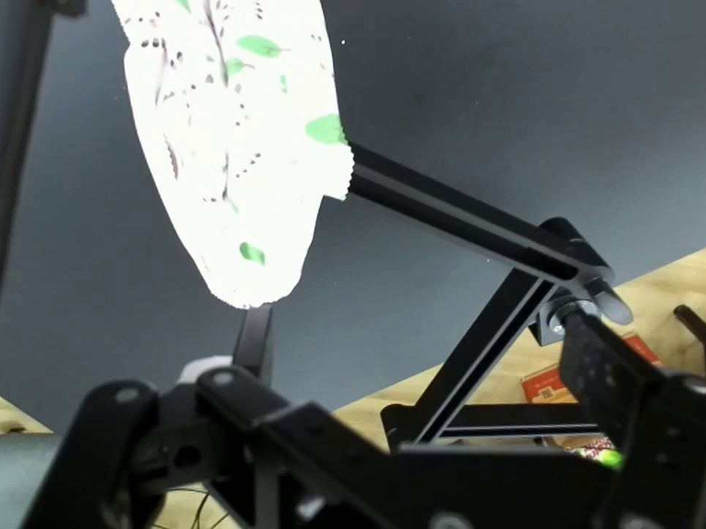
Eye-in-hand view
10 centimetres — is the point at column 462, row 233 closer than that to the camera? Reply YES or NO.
NO
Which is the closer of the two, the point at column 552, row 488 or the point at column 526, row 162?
the point at column 552, row 488
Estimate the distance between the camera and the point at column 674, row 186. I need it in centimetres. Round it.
approx. 59 centimetres
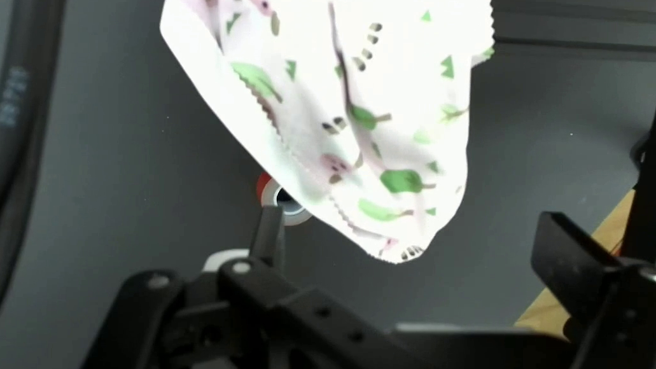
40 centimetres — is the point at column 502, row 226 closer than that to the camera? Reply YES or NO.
NO
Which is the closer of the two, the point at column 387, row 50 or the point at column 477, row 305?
the point at column 387, row 50
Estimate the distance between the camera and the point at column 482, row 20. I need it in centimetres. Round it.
approx. 15 centimetres
